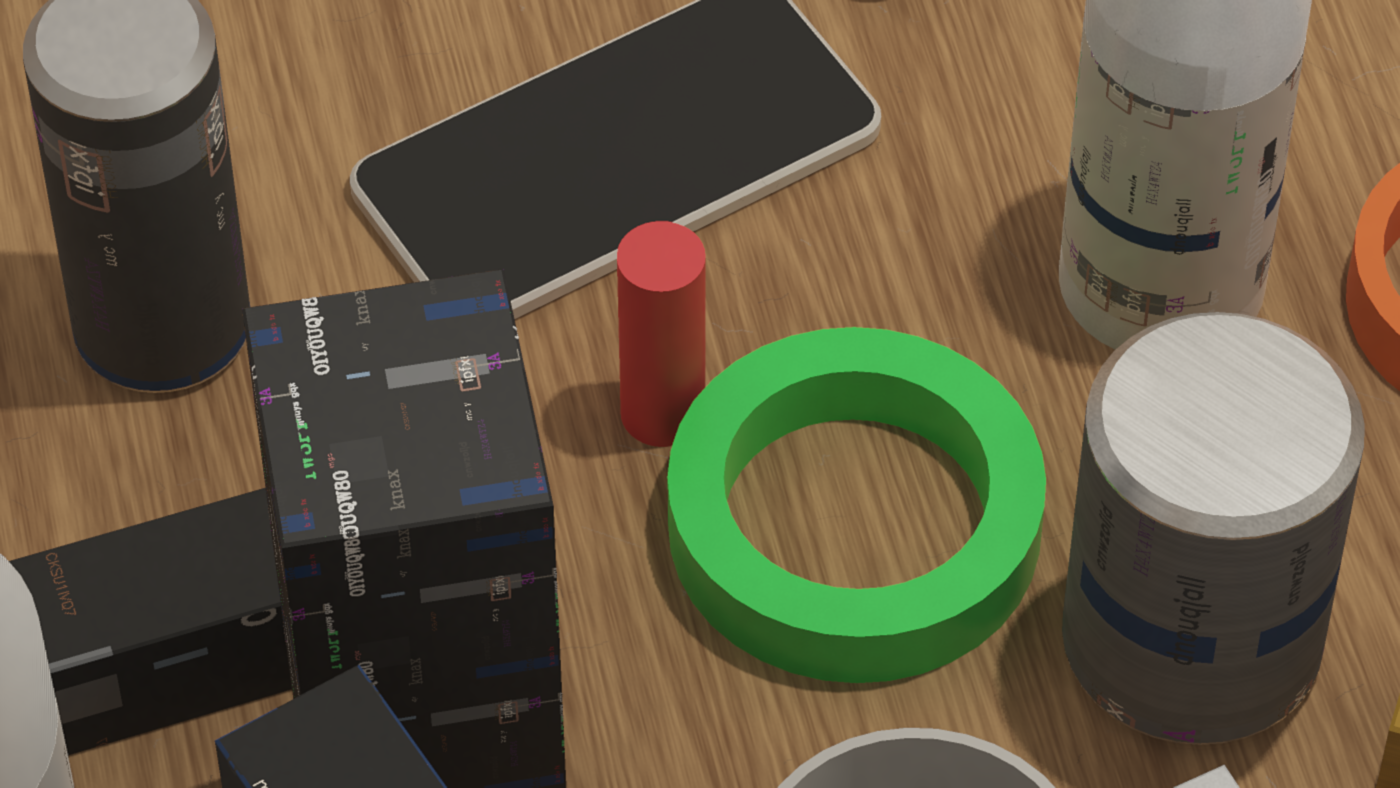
**Question:** At what distance from the camera does the cylinder at [660, 328] appear (m)? No need to be exact.
**Answer:** about 1.3 m

**Question:** Would you mind estimating how wide the roll of tape at [849, 617] is (m)? No need to be exact.
**Answer:** about 0.1 m

**Question:** Report the depth value at the can at [139, 187]. I need it in m. No need to be exact.
**Answer:** about 1.3 m

**Question:** Tell me if the cylinder at [660, 328] would slide into a 0.044 m opening without touching the sides.
**Answer:** yes

**Question:** Estimate the real-world distance between the cylinder at [660, 328] and the roll of tape at [849, 617]. I need it in m. No need to be exact.
**Answer:** about 0.1 m

